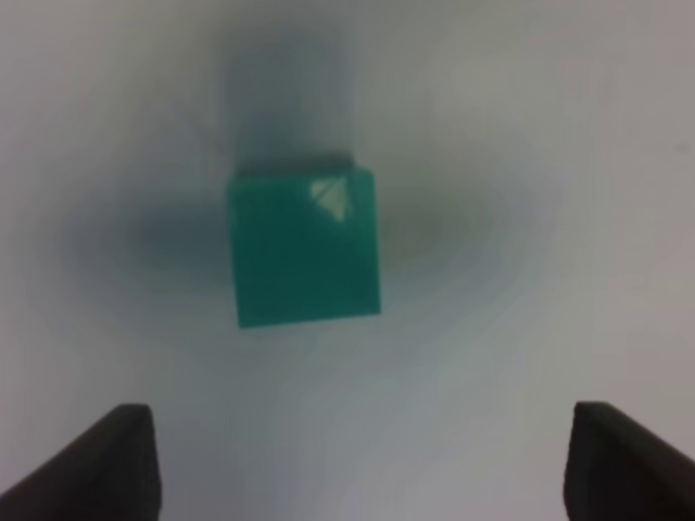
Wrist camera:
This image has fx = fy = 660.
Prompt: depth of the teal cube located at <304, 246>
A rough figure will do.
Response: 7 in

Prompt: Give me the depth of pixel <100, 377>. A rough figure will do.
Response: 8 in

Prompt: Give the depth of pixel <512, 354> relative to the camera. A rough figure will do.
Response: 9 in

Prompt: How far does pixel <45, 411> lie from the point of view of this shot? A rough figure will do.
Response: 8 in

